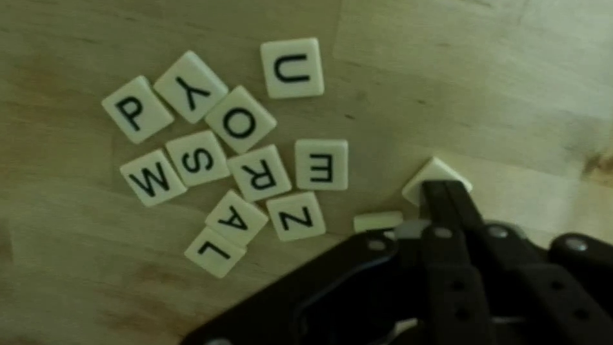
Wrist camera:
Query: On the horizontal interval spanning the centers of the lettered tiles at <259, 173> and the pale tile at <435, 169>, which end, right or left, is the lettered tiles at <259, 173> at?
Result: left
Query: To find the pale tile at <435, 169> in the image after spotting the lettered tiles at <259, 173>, should I look right or left?
Result: right
